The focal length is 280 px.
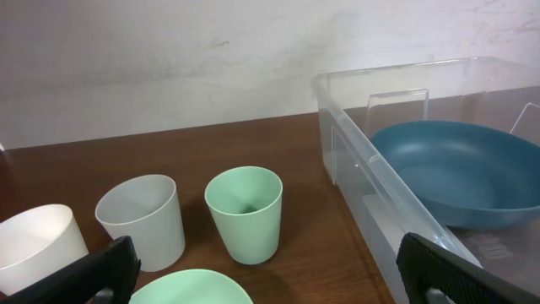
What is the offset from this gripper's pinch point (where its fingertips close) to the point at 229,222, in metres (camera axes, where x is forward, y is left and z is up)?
(0.152, 0.037, -0.029)

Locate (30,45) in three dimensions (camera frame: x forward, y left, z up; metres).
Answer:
(0.520, 0.461, 0.206)

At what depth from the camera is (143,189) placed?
309mm

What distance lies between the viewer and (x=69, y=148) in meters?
0.590

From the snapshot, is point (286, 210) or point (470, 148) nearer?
point (286, 210)

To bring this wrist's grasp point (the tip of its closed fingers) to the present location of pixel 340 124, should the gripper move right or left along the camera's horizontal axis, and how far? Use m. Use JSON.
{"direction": "right", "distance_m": 0.070}

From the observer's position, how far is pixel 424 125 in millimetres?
415

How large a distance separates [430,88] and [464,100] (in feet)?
0.193

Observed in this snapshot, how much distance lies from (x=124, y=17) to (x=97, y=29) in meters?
0.059

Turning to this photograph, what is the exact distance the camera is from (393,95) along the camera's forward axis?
430 millimetres

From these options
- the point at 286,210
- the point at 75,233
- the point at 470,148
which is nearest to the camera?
the point at 75,233

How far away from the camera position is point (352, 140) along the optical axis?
0.779ft

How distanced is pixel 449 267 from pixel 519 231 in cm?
32.3

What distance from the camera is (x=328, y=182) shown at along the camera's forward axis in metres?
0.403

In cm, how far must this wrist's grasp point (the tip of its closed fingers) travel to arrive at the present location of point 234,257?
21.4

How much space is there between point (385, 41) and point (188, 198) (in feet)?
1.658

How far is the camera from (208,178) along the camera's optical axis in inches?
17.35

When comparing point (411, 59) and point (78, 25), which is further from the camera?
point (411, 59)

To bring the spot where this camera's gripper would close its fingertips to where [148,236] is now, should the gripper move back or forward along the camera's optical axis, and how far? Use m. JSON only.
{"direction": "forward", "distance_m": 0.163}

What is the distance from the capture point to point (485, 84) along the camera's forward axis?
15.80 inches

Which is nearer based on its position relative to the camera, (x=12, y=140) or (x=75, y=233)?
(x=75, y=233)

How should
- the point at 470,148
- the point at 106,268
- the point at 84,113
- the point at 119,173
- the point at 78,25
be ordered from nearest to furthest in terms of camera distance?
the point at 106,268
the point at 470,148
the point at 119,173
the point at 78,25
the point at 84,113

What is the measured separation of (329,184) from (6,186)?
55.8 centimetres

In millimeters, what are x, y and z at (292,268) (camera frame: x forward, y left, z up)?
(284, -22, -121)

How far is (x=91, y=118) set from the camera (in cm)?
59.8

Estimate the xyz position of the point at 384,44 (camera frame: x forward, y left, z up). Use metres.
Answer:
(0.581, -0.241, 0.232)

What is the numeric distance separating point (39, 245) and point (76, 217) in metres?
0.117
